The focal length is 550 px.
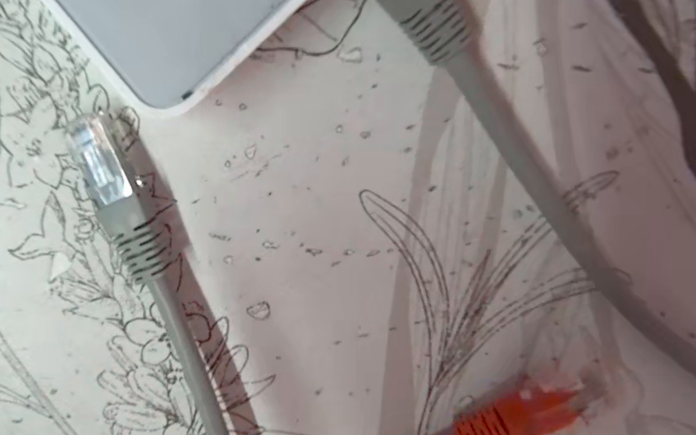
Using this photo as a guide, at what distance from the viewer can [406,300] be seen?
17.1 centimetres

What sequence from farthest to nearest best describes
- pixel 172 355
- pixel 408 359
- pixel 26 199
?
pixel 408 359, pixel 172 355, pixel 26 199

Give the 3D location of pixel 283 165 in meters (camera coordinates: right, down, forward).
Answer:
(-0.019, -0.013, 0.152)

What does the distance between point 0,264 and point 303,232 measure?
8.5 centimetres

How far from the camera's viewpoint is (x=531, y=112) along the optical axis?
16.8cm

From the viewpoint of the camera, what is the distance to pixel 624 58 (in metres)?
0.171

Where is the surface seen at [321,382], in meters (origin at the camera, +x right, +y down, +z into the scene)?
(-0.010, 0.046, 0.170)

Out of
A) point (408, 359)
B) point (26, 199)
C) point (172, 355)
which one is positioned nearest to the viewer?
point (26, 199)

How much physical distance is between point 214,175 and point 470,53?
0.075 metres

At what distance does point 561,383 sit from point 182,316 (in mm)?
118

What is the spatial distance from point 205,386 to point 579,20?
13.5 cm

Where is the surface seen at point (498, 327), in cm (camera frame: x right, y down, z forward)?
(4.1, 3.0, 18.1)

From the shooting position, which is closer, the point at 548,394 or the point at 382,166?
the point at 382,166

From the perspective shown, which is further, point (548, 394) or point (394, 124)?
point (548, 394)

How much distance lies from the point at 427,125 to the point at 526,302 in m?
0.059

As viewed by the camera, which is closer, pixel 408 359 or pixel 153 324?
pixel 153 324

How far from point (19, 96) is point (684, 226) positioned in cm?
19.0

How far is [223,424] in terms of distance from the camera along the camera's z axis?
0.532 ft

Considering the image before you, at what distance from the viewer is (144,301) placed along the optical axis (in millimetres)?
149

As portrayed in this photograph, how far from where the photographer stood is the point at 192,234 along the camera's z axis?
149mm

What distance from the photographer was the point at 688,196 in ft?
0.612

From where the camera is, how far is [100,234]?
142 mm

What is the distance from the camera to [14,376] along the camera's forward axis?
0.470 ft
